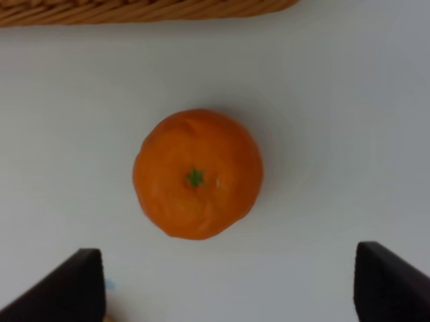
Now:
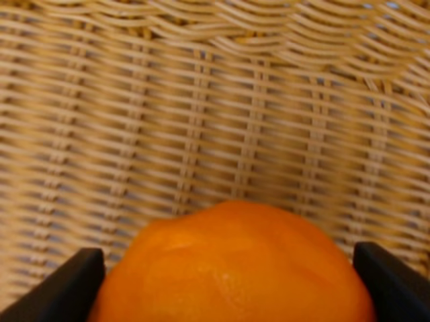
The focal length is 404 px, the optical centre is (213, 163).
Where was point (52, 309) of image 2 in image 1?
on the gripper
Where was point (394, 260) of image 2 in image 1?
on the gripper
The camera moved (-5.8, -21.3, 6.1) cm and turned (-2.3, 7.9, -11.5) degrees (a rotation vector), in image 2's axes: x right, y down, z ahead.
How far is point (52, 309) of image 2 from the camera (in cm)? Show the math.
Same point in image 1: it moves with the camera, so can't triangulate
Depth ≈ 9.9 cm
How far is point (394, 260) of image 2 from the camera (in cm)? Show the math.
Same point in image 1: it moves with the camera, so can't triangulate
Depth ≈ 10.8 cm
